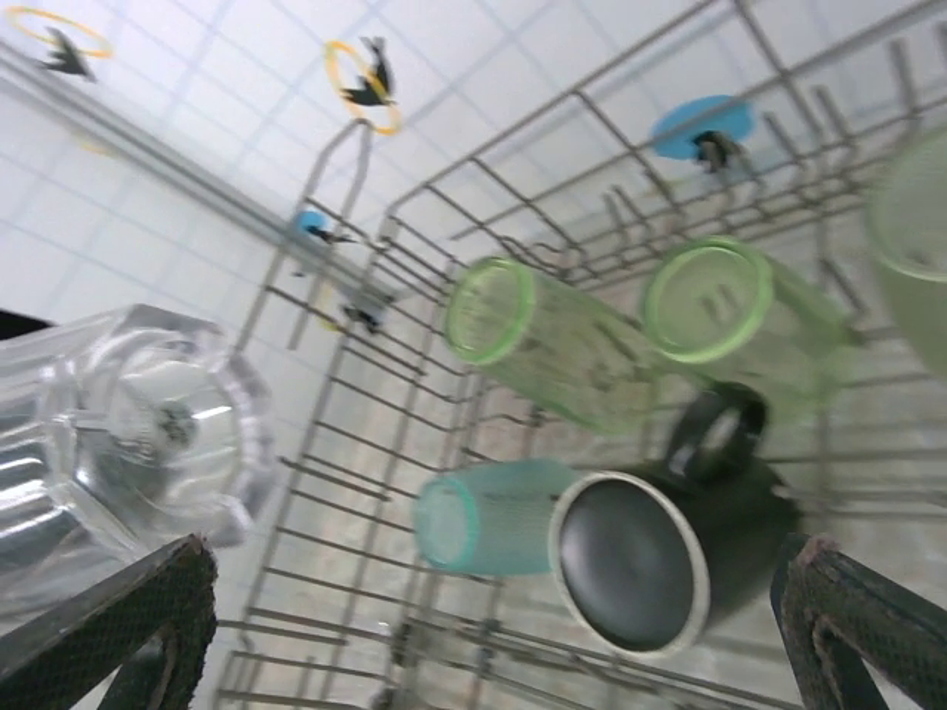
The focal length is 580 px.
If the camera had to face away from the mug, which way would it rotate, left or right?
left

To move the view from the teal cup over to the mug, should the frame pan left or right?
right

